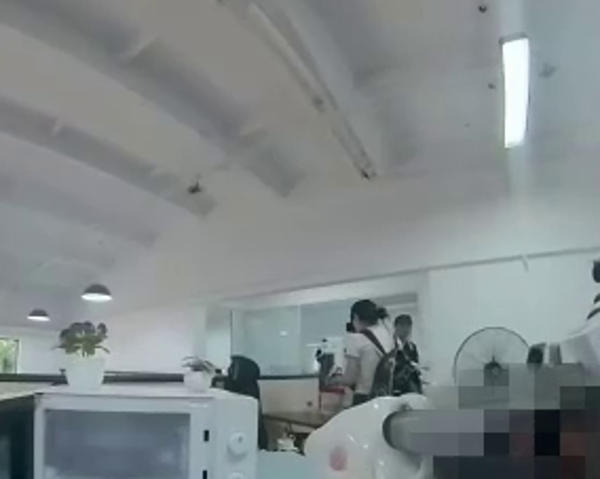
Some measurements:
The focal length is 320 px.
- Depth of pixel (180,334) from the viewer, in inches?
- 183.1 in
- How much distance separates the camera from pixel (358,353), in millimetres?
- 2210 mm
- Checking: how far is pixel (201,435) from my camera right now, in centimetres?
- 49.1 cm
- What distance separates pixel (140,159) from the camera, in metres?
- 3.756 m
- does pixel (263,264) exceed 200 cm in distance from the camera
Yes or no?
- Yes
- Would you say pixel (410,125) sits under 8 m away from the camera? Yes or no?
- Yes
